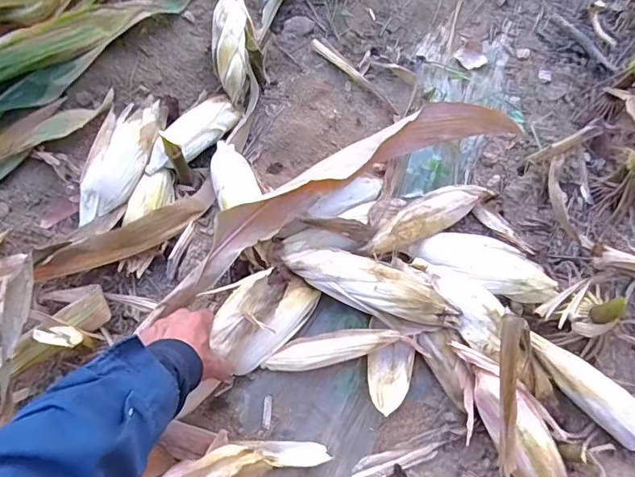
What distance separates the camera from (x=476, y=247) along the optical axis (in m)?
0.72

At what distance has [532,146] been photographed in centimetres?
83.1

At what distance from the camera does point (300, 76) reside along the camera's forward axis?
87.8 cm

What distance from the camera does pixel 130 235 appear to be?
693mm

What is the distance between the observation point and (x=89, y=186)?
72.2 centimetres

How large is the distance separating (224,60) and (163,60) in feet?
0.42

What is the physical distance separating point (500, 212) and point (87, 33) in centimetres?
79.6

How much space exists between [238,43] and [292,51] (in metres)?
0.12

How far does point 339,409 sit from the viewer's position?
2.183 ft

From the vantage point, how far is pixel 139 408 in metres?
0.40

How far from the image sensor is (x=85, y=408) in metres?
0.35

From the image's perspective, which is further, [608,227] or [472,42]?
[472,42]

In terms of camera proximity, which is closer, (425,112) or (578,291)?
(578,291)

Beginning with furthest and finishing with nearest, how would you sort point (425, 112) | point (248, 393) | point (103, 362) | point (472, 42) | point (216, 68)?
point (472, 42), point (216, 68), point (425, 112), point (248, 393), point (103, 362)

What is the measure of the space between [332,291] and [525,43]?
0.68 metres

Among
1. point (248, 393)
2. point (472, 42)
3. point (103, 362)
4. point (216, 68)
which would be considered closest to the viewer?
point (103, 362)

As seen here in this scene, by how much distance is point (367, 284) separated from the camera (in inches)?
25.77

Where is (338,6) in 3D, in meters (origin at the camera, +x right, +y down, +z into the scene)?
(0.042, -0.460, 0.915)

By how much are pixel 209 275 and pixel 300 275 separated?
0.14 metres

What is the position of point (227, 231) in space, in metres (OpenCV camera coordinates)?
(-0.127, -0.010, 0.651)

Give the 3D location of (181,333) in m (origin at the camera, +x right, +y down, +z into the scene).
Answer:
(-0.158, 0.111, 0.537)

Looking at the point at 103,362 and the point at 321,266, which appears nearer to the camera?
the point at 103,362

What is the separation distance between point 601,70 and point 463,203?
17.38 inches
